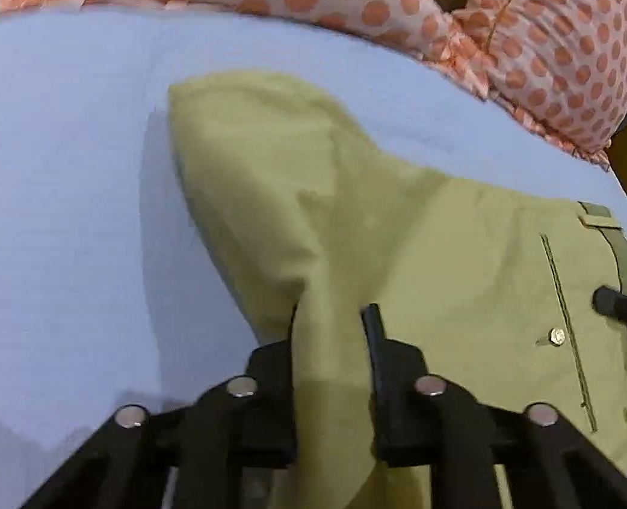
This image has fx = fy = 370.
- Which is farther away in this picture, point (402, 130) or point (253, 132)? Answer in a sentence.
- From the camera's viewpoint, the farther of point (402, 130) and point (253, 132) is point (402, 130).
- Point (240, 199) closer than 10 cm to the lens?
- nope
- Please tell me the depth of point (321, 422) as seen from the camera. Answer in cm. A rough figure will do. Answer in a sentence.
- The range from the camera to point (321, 422) is 9 cm.
